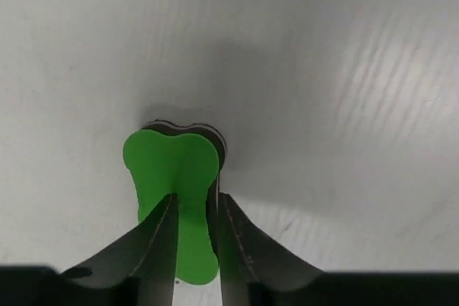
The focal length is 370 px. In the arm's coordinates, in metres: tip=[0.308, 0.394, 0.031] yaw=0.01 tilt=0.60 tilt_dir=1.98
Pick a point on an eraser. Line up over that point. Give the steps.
Eraser: pixel (175, 165)
Going straight down, the gripper lands at: (203, 192)
Offset right in the picture ≈ -0.012 m
Offset up in the picture ≈ 0.011 m
Picture right, in the arm's axes = (cos(yaw), sin(yaw)) = (cos(0.01), sin(0.01)) = (1.000, 0.010)
Picture up, in the arm's axes = (-sin(yaw), cos(yaw)) = (-0.010, 1.000)
Move = offset right · picture right + offset up · picture up = -0.012 · (1.000, 0.010) + 0.011 · (-0.010, 1.000) = (-0.012, 0.011) m
New position = tip + move = (0.308, 0.394) + (-0.012, 0.011) = (0.296, 0.405) m
Length of the move = √((-0.012)² + 0.011²) = 0.016 m
Lined up to begin with (within 0.02 m)? 0.016 < 0.02, so yes
